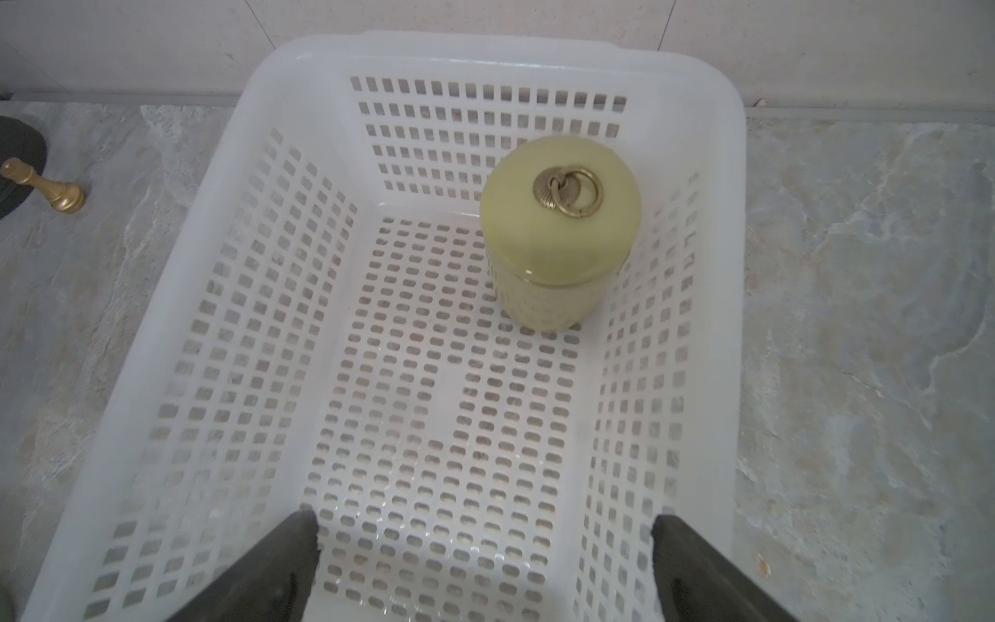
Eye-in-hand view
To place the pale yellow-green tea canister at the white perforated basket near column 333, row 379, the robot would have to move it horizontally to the left in the image.
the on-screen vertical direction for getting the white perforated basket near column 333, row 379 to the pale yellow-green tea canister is up
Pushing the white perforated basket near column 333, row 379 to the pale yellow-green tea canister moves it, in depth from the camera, closer
